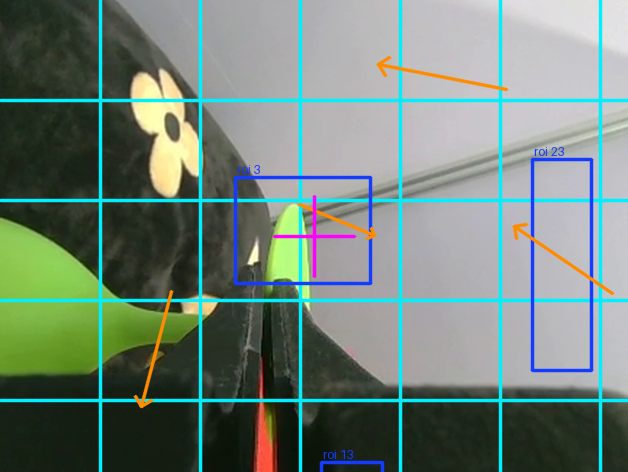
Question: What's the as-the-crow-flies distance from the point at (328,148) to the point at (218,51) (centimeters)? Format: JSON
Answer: {"answer_cm": 28.1}

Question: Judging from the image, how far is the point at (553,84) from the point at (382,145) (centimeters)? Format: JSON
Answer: {"answer_cm": 26.5}

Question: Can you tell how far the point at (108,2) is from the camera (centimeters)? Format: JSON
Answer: {"answer_cm": 42.6}

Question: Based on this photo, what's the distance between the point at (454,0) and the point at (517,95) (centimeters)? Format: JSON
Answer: {"answer_cm": 24.4}

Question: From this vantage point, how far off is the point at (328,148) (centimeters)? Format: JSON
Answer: {"answer_cm": 90.2}

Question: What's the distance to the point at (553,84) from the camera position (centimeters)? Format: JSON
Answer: {"answer_cm": 85.6}

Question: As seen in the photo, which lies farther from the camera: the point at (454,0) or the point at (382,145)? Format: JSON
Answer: {"answer": "point at (382,145)"}

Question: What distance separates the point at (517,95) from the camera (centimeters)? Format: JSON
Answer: {"answer_cm": 86.2}

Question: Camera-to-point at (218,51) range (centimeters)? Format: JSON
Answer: {"answer_cm": 67.2}

